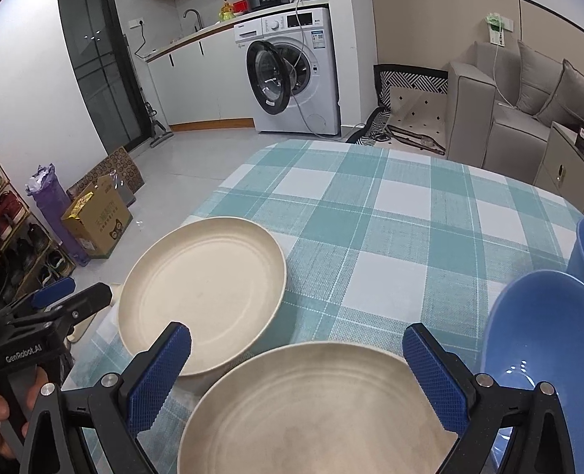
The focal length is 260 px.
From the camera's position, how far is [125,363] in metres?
0.212

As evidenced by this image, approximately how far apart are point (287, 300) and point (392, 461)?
176 mm

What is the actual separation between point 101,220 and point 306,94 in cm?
132.9

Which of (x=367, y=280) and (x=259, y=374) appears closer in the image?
(x=259, y=374)

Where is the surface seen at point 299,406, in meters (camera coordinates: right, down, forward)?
(0.005, 0.128, 0.165)

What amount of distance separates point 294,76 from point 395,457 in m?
1.627

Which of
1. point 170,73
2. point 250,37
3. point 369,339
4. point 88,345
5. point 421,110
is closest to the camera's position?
point 369,339

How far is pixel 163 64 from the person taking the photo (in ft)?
5.663

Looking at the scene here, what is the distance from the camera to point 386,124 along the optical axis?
5.191 ft

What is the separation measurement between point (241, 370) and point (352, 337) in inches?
3.89

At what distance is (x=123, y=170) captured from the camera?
1379 millimetres

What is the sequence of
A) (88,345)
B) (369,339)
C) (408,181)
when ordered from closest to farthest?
(369,339)
(88,345)
(408,181)

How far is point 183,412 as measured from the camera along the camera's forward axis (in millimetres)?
174

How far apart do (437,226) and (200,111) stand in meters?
2.267

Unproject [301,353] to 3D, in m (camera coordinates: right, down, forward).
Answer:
(0.007, 0.086, 0.179)

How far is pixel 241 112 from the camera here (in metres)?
1.843

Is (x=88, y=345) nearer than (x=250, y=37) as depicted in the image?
Yes

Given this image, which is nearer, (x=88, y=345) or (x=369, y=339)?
(x=369, y=339)

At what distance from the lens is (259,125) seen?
1.714m

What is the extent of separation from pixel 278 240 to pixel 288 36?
55.69 inches

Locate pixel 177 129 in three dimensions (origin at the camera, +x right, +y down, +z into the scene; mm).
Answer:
(-1160, -1106, 2285)

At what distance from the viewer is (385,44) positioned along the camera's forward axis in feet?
4.473

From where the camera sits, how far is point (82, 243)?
1.001 meters
